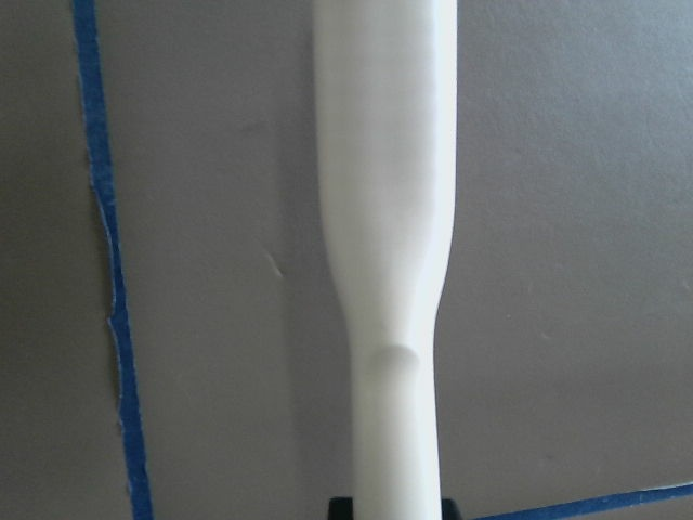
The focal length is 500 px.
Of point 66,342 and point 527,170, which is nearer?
point 66,342

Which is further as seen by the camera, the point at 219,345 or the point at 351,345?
the point at 219,345

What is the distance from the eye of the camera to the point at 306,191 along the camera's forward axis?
0.819ft

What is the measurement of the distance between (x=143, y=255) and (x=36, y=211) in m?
0.05

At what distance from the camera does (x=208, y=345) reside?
25.3 centimetres

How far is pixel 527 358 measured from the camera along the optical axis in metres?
0.28

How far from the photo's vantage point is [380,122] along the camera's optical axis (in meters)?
0.13

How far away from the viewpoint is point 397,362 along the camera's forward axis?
0.13 metres

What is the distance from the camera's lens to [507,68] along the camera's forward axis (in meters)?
0.26

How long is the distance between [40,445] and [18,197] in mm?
122

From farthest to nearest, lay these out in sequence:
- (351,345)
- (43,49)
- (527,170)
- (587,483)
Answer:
(587,483), (527,170), (43,49), (351,345)

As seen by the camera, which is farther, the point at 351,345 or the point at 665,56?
the point at 665,56

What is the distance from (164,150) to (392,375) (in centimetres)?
17.0

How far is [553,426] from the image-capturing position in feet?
0.95

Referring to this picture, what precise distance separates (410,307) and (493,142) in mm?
162

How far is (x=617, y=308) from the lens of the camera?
0.934 ft

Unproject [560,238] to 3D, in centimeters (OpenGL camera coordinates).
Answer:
(11.6, 1.1, -27.4)

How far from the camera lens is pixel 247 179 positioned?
245 millimetres

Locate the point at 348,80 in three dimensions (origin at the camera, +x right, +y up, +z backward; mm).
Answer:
(0, 48, -136)

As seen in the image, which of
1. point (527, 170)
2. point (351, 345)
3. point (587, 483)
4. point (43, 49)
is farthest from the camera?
point (587, 483)

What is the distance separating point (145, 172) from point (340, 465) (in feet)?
0.60

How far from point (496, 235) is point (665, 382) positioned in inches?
5.57

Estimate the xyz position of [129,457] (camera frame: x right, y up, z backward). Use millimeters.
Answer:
(-111, -101, -254)
